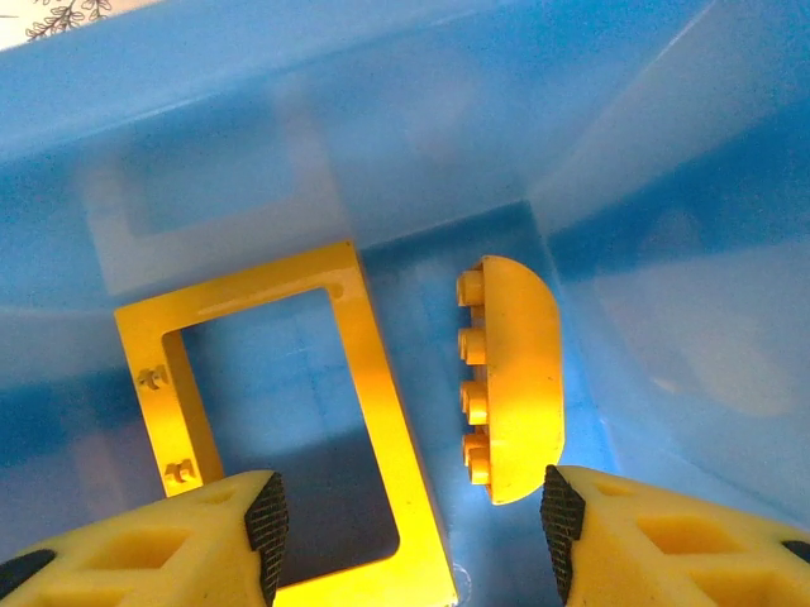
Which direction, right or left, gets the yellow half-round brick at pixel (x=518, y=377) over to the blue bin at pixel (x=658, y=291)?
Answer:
right
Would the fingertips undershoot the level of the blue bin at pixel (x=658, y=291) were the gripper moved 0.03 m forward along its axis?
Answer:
no
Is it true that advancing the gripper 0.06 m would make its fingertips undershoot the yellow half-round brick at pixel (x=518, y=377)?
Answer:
no
